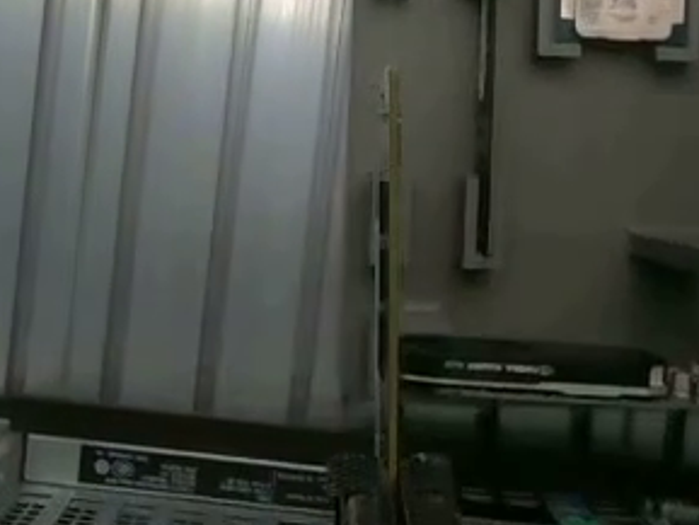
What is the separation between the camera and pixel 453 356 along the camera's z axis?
0.33m

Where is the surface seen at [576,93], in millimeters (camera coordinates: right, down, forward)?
(92, -69, 386)

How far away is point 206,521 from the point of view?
1.191 feet

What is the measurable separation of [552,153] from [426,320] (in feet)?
0.28

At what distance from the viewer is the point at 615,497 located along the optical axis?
391 mm

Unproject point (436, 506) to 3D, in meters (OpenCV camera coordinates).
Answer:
(0.012, 0.033, 0.134)

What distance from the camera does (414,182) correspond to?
0.39 m

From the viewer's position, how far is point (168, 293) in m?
0.39

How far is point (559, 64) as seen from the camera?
38.5cm

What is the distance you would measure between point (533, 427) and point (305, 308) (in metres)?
0.11

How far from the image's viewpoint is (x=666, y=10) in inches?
14.66

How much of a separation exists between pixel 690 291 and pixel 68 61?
0.27 m

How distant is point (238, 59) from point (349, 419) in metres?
0.16

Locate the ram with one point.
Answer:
[390,231]

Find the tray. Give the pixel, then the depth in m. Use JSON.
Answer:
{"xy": [617, 182], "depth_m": 0.390}

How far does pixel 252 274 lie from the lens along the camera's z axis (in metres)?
0.39
